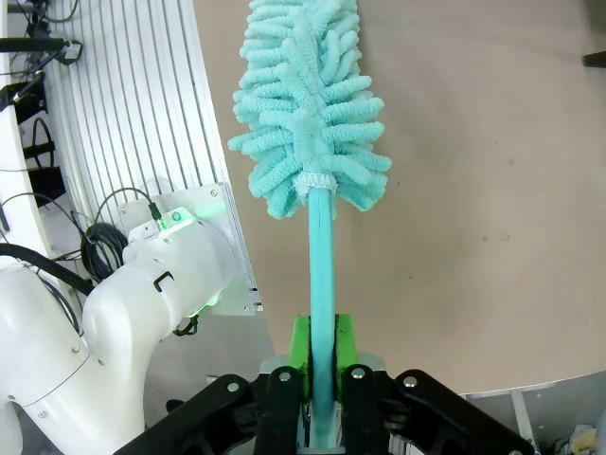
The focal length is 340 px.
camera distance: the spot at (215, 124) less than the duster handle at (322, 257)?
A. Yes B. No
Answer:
B
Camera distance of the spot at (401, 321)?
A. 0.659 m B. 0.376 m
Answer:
B
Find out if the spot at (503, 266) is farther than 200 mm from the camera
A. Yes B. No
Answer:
A
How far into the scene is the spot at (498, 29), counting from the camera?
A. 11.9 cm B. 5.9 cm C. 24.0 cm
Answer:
C
